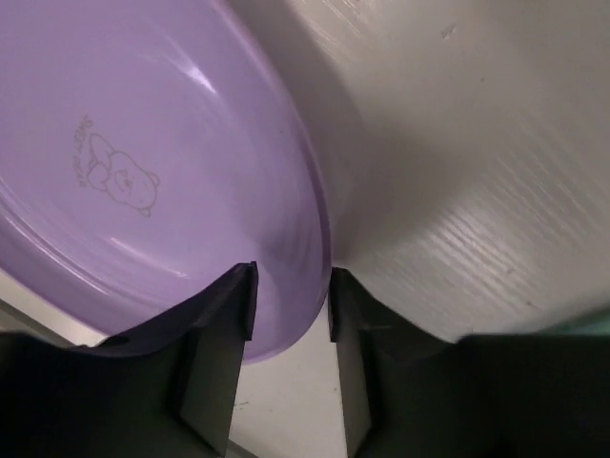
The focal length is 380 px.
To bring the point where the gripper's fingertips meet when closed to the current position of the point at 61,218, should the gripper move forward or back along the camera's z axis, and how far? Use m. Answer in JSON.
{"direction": "forward", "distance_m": 0.034}

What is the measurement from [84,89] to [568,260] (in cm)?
17.8

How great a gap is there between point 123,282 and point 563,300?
0.199 m

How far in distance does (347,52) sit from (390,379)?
0.090m

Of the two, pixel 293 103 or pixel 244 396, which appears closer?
pixel 293 103

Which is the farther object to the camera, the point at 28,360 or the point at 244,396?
the point at 244,396

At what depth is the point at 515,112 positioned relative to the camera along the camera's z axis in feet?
0.327

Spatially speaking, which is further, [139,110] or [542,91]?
[139,110]

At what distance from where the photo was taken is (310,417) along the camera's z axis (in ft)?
0.835

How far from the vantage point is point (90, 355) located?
0.041 meters

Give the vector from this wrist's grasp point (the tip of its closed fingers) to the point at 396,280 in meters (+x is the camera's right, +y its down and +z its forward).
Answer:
(0.043, 0.002, 0.002)

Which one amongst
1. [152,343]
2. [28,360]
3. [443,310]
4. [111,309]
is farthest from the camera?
[111,309]

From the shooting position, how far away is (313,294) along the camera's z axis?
15.5 centimetres

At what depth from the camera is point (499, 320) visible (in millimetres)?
146

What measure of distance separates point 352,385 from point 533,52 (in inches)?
3.57

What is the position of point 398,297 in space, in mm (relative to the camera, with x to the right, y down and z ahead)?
(39, 27, 156)

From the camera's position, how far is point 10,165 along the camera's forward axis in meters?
0.170

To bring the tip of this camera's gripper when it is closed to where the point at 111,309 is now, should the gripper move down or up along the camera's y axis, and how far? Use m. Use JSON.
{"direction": "down", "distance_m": 0.026}

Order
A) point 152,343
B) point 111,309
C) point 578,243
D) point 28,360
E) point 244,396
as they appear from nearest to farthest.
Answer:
point 28,360
point 152,343
point 578,243
point 111,309
point 244,396

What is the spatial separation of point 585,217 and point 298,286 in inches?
4.03

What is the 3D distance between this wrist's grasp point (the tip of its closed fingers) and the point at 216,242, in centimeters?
3.7

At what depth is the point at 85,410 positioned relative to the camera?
45 mm

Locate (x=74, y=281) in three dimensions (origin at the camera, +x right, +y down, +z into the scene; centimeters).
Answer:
(-12.6, 2.7, 20.3)

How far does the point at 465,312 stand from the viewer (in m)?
0.149

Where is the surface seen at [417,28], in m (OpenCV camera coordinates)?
(0.029, -0.052, 0.095)

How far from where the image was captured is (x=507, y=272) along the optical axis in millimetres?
131

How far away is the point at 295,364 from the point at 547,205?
0.509ft
